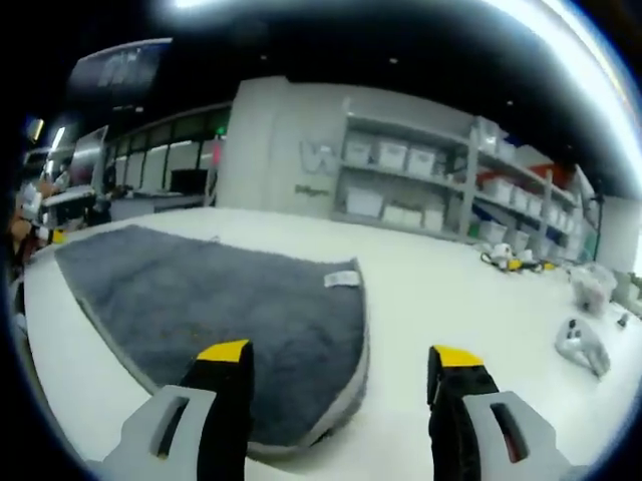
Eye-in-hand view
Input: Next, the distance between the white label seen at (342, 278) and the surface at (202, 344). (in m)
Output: Around 0.222 meters.
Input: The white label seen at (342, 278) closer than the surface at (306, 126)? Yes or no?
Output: Yes
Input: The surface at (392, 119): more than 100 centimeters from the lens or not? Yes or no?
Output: Yes
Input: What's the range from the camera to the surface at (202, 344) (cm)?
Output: Maybe 14.4 centimeters.
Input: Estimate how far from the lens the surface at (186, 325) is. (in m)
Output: Approximately 0.159 meters.
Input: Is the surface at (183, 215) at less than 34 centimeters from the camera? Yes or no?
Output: No
